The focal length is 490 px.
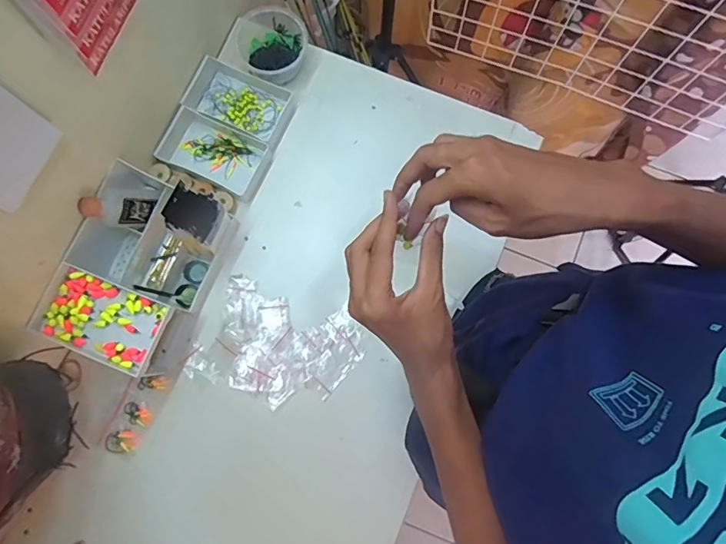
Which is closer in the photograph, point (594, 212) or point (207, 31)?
point (594, 212)

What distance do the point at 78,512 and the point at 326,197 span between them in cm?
52.8

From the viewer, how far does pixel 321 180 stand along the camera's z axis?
705 mm

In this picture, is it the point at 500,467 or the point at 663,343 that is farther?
the point at 500,467

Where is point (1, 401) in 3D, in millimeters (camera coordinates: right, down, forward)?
(-327, 117, 441)

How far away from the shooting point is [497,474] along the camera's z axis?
368 millimetres

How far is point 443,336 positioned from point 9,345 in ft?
1.591

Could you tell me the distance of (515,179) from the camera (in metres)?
0.324

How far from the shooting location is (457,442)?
0.385 m

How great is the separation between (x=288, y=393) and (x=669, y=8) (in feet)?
2.597

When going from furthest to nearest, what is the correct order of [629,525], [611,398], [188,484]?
[188,484]
[611,398]
[629,525]

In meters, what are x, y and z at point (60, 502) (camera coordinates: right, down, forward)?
(-0.389, 0.297, 0.627)

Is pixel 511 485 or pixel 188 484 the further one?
pixel 188 484

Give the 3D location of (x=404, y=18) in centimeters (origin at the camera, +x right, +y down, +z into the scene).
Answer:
(9.5, -57.2, 110.0)

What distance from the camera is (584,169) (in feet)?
1.076

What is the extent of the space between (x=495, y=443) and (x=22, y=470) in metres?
0.455

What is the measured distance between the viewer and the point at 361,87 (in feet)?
2.368

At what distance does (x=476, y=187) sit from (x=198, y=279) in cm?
45.8

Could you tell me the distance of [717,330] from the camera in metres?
0.263

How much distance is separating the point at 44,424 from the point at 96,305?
5.58 inches

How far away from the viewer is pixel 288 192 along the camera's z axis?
69.9 centimetres

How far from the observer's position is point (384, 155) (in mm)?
708

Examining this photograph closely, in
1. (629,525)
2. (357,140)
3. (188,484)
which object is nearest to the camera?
(629,525)
